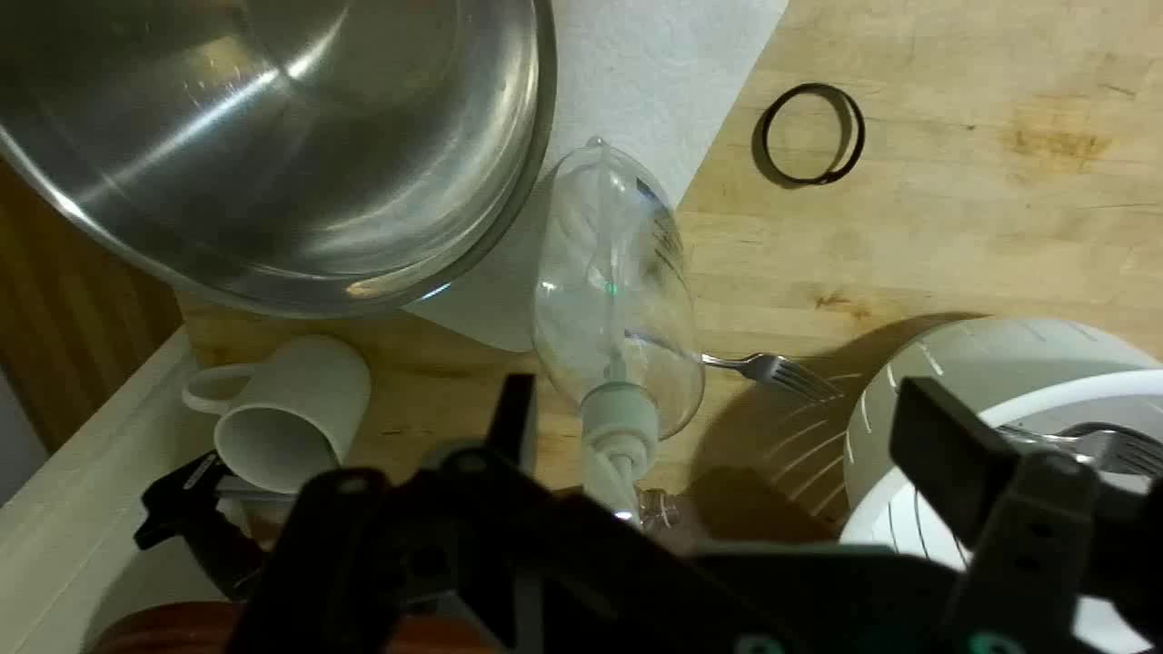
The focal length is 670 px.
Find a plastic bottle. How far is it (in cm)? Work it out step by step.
Pixel: (611, 296)
Edge pixels: (534, 344), (692, 316)
Apparent size = sqrt((692 - 534)^2 + (344 - 316)^2) = 160 px
Actual size: about 7.7 cm
Depth = focal length * actual size / apparent size = 670 * 7.7 / 160 = 32.2 cm
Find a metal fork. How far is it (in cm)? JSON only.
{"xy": [769, 369], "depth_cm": 51.3}
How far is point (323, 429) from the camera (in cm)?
43.8
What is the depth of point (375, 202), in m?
0.388
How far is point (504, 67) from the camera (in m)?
0.390
